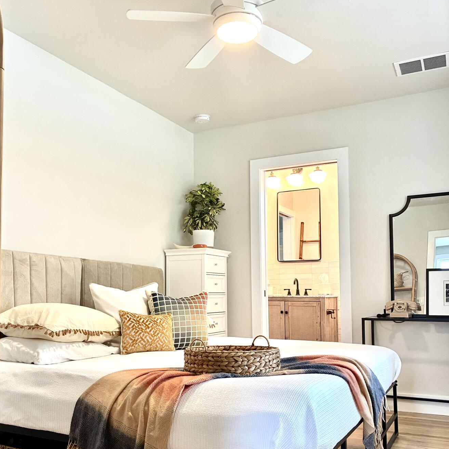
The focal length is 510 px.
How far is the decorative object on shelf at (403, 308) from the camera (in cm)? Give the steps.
Endpoints: (385, 308), (421, 308)
True span ~ 26.5 cm
Apparent span = 421 - 385 = 36 px
Distance from the camera = focal length * true span / apparent span = 510 * 26.5 / 36 = 375.4 cm
